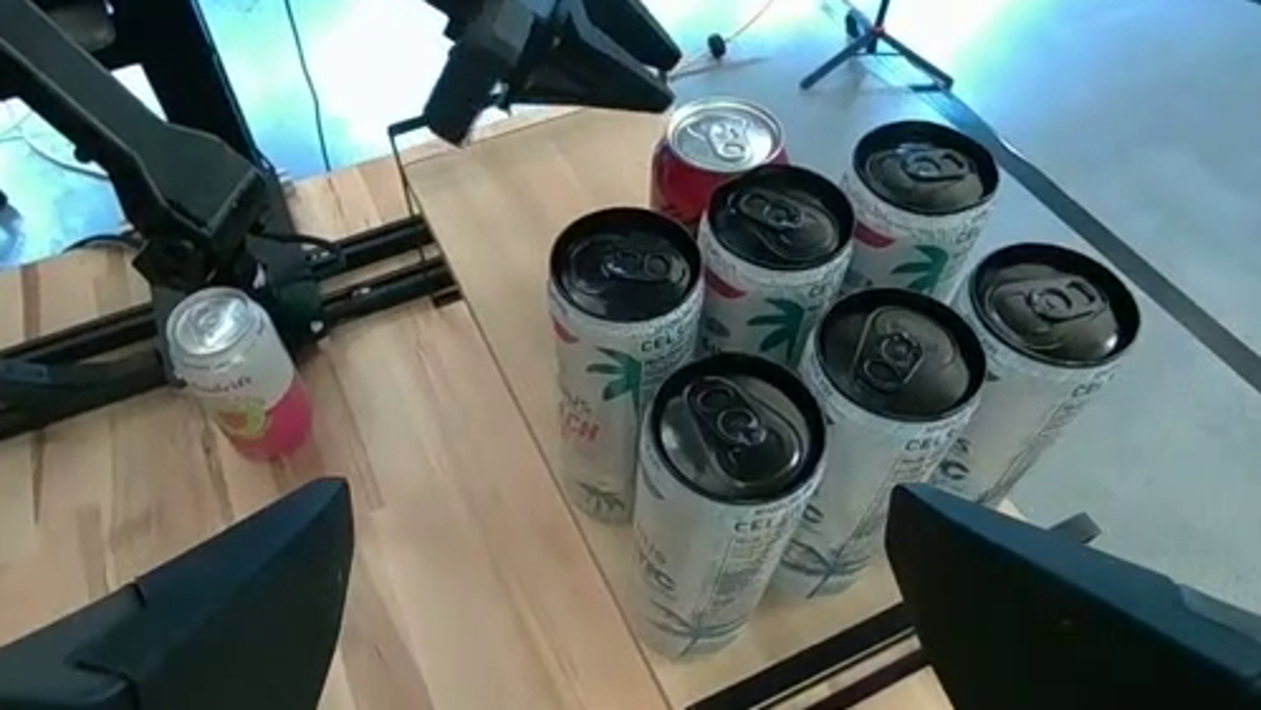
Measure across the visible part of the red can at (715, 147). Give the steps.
Actual span ≈ 6.6 cm
Edges: (653, 191), (767, 111)
Apparent span = √((767 - 653)² + (191 - 111)²) = 139 px
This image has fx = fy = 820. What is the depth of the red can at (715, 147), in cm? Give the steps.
Depth = focal length · actual span / apparent span = 820 · 6.6 / 139 = 38.9 cm
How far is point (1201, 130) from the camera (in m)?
2.05
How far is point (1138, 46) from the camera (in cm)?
226.3
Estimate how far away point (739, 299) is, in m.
0.30
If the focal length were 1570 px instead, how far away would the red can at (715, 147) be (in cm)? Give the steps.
Depth = focal length · actual span / apparent span = 1570 · 6.6 / 139 = 74.5 cm
